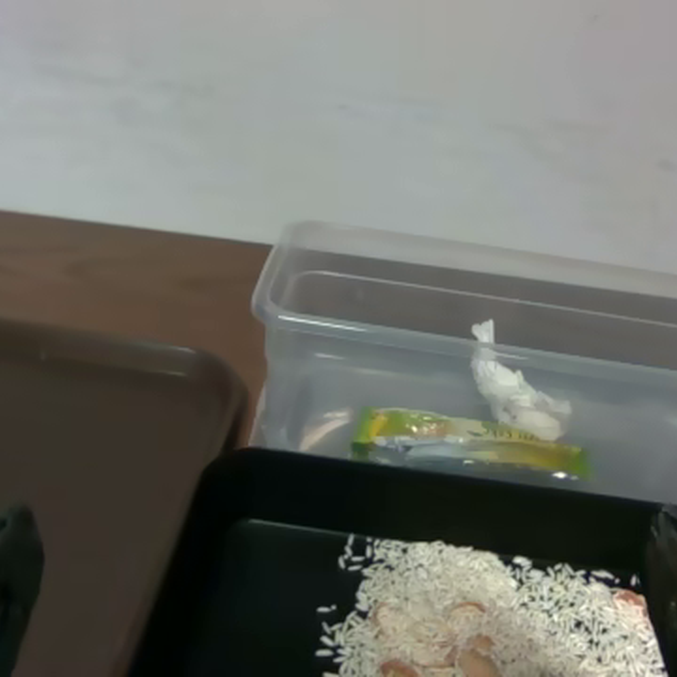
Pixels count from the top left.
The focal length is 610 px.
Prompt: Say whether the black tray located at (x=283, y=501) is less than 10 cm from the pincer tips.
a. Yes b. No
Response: b

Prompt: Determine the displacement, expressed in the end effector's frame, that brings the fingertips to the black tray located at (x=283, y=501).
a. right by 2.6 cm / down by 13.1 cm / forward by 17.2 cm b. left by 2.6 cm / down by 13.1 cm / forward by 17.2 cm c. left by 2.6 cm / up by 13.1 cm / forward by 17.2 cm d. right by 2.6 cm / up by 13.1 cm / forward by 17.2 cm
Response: b

